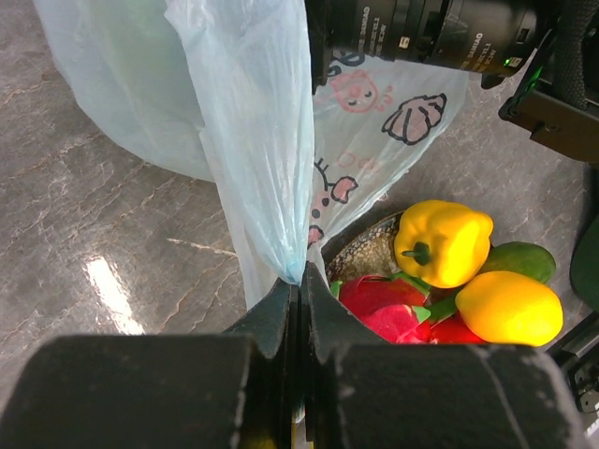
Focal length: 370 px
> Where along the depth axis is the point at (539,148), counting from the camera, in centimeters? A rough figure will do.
Somewhere near 46 centimeters.
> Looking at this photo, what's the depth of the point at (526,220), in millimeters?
453 millimeters from the camera.
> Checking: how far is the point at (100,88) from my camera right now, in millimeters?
Close to 245 millimeters.
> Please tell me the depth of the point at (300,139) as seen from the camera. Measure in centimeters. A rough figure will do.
Somewhere near 13 centimeters.
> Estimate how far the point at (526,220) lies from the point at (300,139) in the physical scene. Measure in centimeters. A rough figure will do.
roughly 43 centimeters
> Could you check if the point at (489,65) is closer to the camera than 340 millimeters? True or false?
True.
